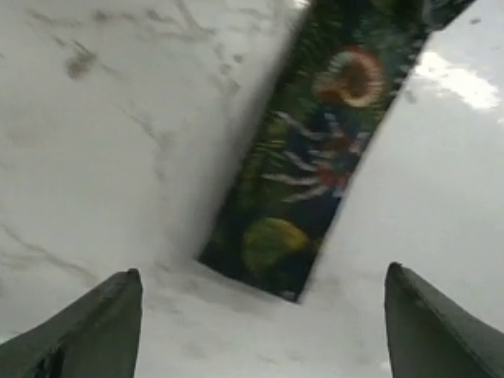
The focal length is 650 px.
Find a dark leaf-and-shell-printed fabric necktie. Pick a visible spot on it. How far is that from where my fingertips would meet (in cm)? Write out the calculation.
Where the fingertips would meet: pixel (261, 286), depth ≈ 14.9 cm
Dark leaf-and-shell-printed fabric necktie: pixel (351, 56), depth ≈ 20.2 cm
Forward = object depth - fingertip depth = 20.2 - 14.9 = 5.3 cm
Right of the fingertips ≈ 2.8 cm
Down from the fingertips ≈ -6.6 cm
Straight-line distance = sqrt(forward^2 + right^2 + down^2) = sqrt(5.3^2 + 2.8^2 + (-6.6)^2) = 8.9 cm
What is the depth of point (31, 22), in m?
0.195
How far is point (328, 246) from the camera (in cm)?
22.2
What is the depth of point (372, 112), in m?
0.203
